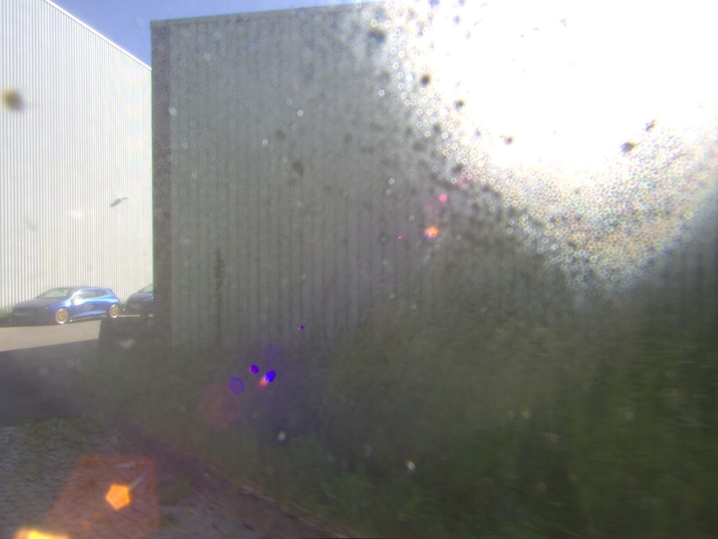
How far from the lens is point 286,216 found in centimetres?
691

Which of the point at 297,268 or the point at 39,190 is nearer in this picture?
the point at 297,268

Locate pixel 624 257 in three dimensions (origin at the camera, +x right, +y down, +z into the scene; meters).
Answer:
(3.44, -0.15, 5.80)

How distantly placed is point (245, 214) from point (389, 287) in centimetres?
259

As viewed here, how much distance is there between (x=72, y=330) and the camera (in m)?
14.1

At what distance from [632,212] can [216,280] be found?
6.08 m

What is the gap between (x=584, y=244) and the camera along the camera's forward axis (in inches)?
233

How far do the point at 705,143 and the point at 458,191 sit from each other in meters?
2.99

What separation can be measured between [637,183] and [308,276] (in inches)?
182

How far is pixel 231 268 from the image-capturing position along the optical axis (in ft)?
23.4

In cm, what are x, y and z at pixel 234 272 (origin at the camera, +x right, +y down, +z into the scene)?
(-204, 5, 712)

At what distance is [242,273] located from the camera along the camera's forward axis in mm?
7085

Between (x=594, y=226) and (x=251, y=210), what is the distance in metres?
5.00

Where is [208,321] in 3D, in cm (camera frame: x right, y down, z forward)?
(-249, 83, 720)

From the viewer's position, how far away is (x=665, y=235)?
570cm

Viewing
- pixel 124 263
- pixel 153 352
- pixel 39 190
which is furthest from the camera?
pixel 124 263

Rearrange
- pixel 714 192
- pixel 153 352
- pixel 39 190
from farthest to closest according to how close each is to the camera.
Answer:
pixel 39 190, pixel 153 352, pixel 714 192

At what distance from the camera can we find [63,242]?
21535 millimetres

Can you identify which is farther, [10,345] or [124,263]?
[124,263]

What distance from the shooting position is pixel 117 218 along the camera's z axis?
2501cm

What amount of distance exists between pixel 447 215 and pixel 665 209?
2684 millimetres

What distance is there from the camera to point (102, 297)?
1812 centimetres

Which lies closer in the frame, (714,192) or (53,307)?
(714,192)
